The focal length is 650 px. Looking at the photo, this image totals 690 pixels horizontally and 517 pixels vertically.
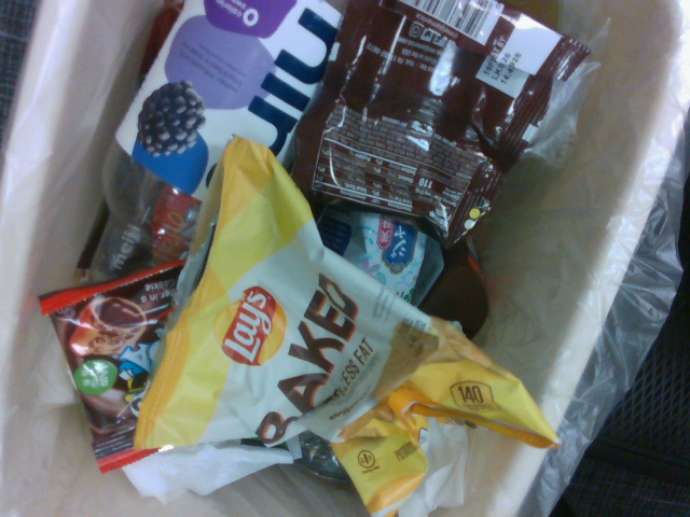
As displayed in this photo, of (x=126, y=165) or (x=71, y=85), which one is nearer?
(x=71, y=85)

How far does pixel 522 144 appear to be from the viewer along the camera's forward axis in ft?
0.948

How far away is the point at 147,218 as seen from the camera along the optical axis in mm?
310

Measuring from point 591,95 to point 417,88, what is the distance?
0.087 metres

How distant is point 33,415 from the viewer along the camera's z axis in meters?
0.299

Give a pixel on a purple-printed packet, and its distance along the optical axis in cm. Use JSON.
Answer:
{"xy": [228, 65], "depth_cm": 27.5}

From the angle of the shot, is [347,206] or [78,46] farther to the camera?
[347,206]

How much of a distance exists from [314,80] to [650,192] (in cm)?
14.8

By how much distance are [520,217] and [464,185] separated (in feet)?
0.233

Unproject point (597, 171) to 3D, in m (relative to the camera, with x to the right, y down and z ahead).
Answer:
(0.112, -0.036, 0.293)

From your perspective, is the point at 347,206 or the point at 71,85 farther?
the point at 347,206

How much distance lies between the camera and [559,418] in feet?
0.986

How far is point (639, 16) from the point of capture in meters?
0.275

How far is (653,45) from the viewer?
10.63 inches

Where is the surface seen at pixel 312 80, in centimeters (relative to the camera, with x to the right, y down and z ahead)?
(-1.5, -7.3, 28.0)

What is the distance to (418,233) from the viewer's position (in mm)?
345

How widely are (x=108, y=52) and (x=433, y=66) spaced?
0.134 metres

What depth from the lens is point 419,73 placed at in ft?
0.904
